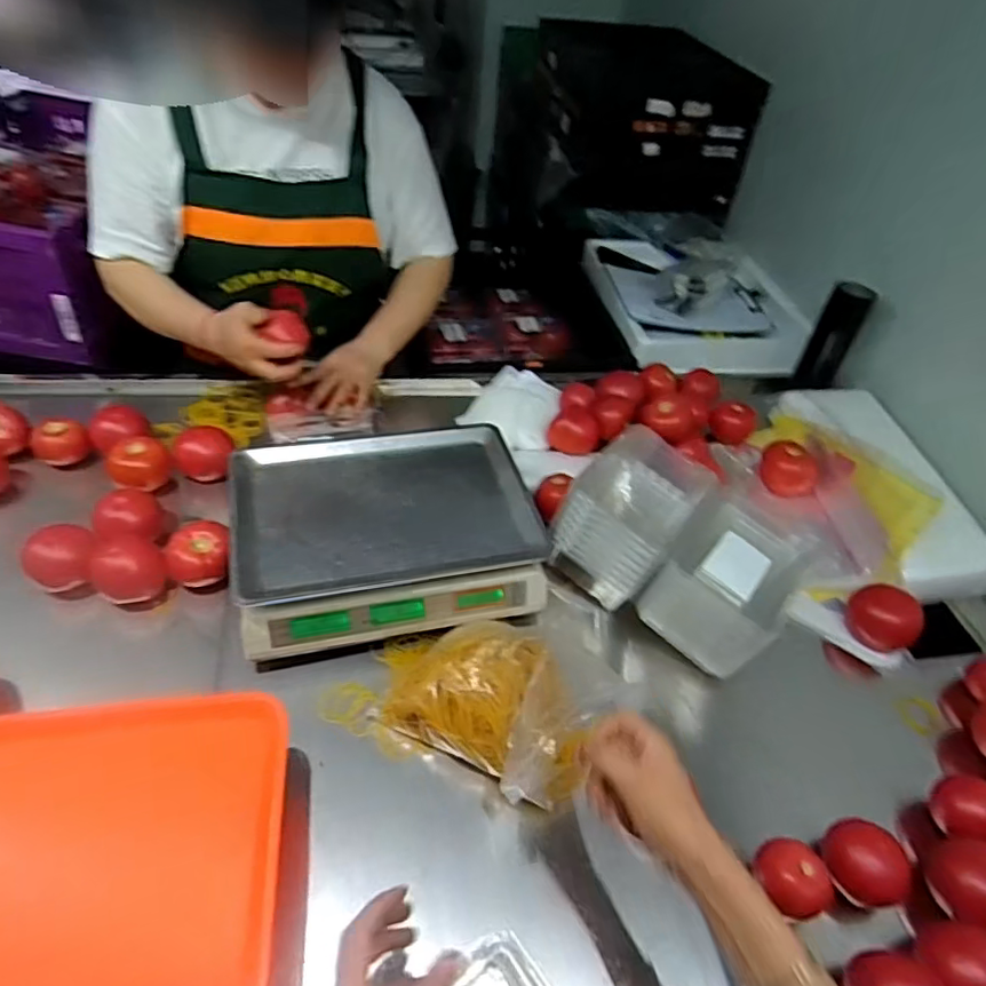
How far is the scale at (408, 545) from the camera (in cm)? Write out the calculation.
Edges: (230, 590), (547, 531)
Actual size ≈ 38.7 cm
Size in pixels = sqrt((547 - 230)^2 + (590 - 531)^2) = 322 px
Focal length ≈ 660 px
Distance = focal length * actual size / size in pixels = 660 * 38.7 / 322 = 79.3 cm
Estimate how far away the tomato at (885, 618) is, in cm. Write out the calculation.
Edges: (844, 619), (925, 619)
Actual size ≈ 10.1 cm
Size in pixels = 925 - 844 = 81 px
Distance = focal length * actual size / size in pixels = 660 * 10.1 / 81 = 82.3 cm
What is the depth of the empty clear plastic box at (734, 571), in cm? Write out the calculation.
Edges: (777, 517), (678, 652)
Actual size ≈ 20.4 cm
Size in pixels = sqrt((777 - 678)^2 + (652 - 517)^2) = 167 px
Distance = focal length * actual size / size in pixels = 660 * 20.4 / 167 = 80.6 cm
